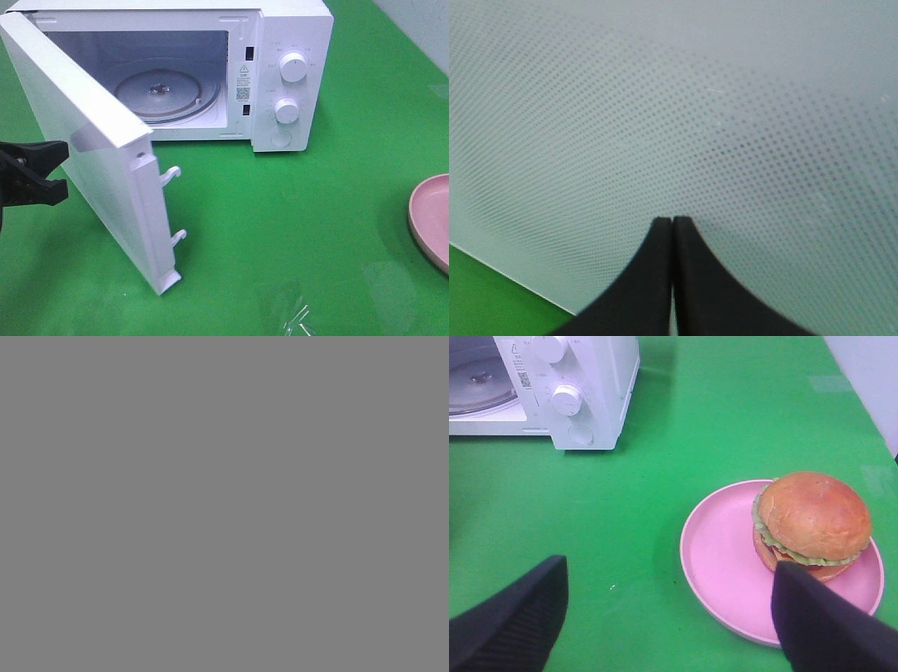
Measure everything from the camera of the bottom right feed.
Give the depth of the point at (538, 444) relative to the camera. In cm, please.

57 centimeters

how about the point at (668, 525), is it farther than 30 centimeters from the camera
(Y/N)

Y

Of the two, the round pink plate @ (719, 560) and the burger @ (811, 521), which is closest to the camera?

the burger

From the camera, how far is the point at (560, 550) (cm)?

43 centimeters

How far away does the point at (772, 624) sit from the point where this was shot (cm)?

35 centimeters

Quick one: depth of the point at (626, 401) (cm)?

57 centimeters

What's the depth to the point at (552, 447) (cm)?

56 centimeters

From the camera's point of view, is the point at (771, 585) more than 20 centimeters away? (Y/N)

Y

